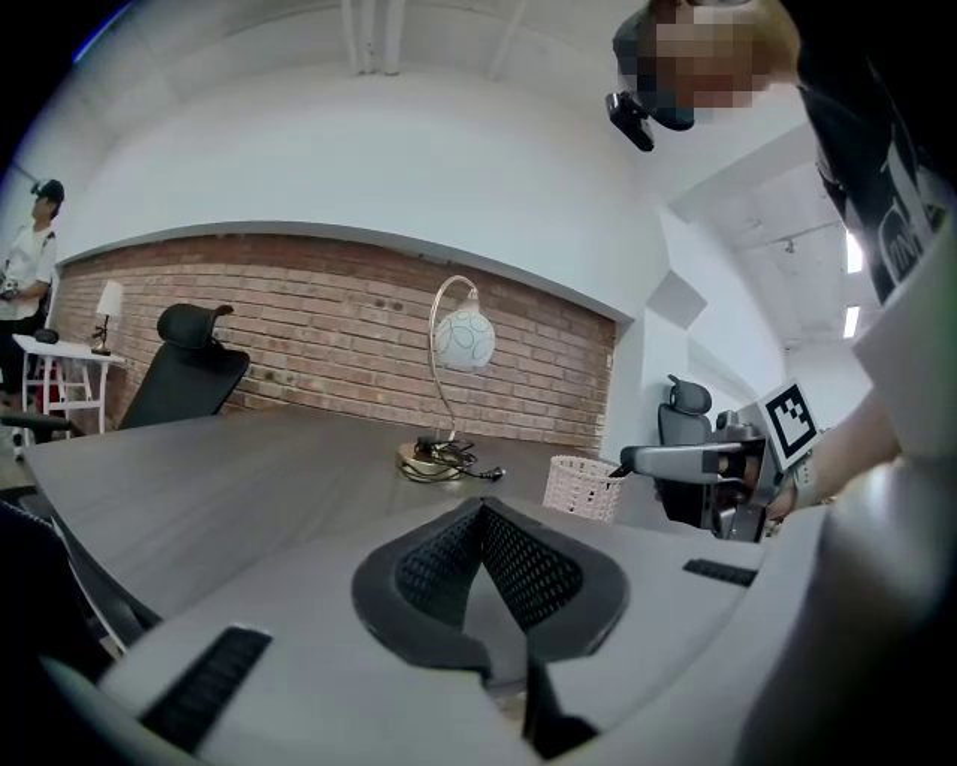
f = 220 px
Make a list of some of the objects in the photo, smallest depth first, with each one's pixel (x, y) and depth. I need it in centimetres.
- white woven basket: [577, 485], 20.8 cm
- table lamp: [465, 338], 43.7 cm

